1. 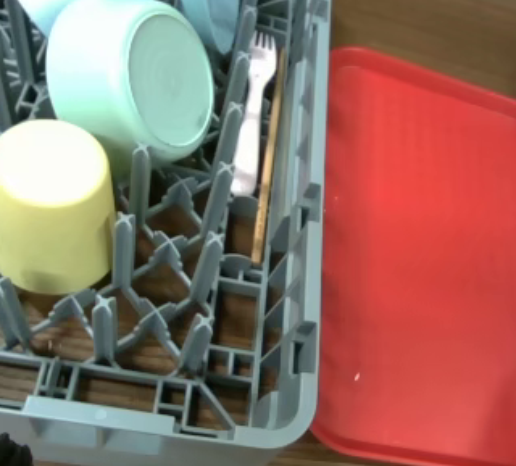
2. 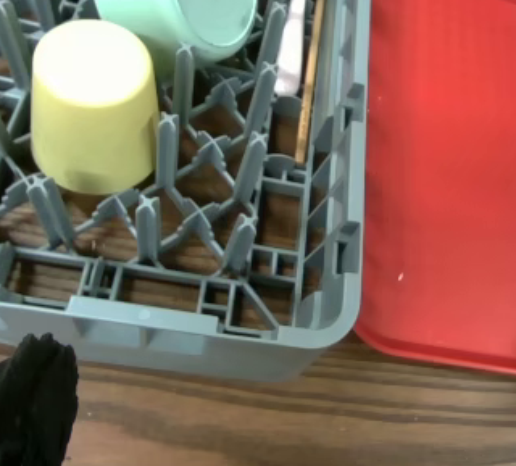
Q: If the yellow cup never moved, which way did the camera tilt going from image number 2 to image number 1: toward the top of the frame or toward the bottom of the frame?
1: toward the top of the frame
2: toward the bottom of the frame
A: 1
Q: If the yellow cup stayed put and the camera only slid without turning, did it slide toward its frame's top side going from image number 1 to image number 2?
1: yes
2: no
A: 2
